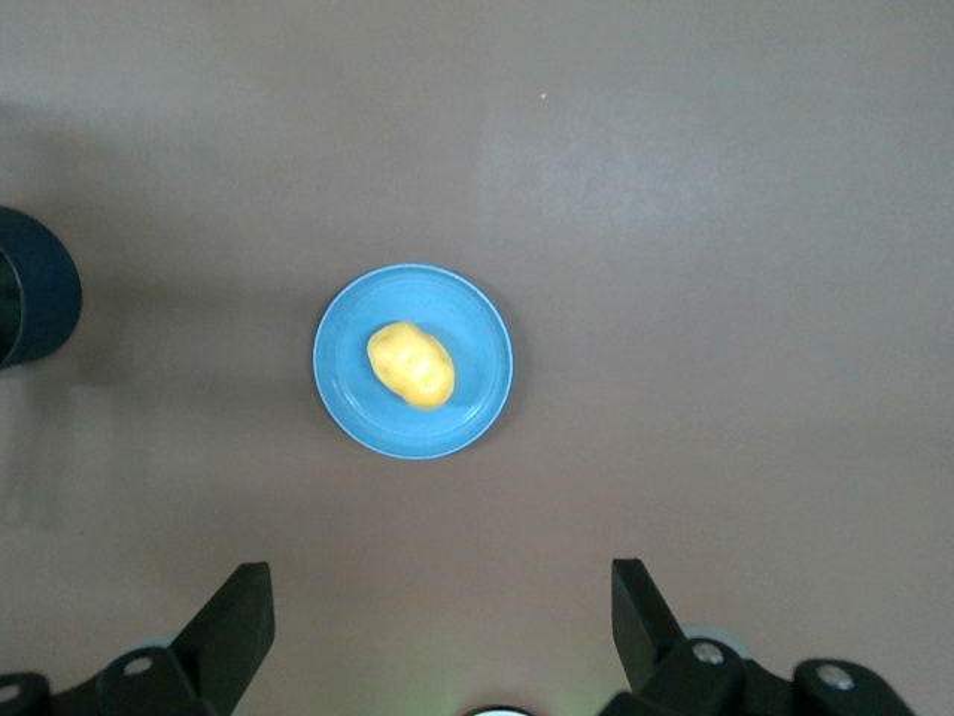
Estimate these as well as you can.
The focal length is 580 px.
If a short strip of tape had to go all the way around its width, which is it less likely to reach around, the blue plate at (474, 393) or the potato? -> the blue plate
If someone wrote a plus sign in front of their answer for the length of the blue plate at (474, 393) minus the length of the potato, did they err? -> no
